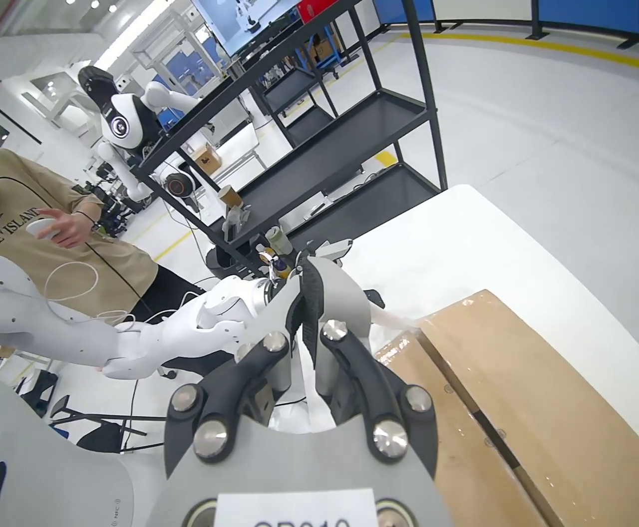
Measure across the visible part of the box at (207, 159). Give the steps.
True size ≈ 17.9 cm
Edges: (198, 148), (216, 169)
Size in the image = √((216 - 198)² + (169 - 148)²) = 28 px
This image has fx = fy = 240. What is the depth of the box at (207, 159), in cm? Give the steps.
Distance = focal length · true size / size in the image = 240 · 17.9 / 28 = 153.4 cm
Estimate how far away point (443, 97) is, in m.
1.677
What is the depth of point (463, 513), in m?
0.228
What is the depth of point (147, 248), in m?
2.493
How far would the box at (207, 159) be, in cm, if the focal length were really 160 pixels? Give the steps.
Distance = focal length · true size / size in the image = 160 · 17.9 / 28 = 102.3 cm
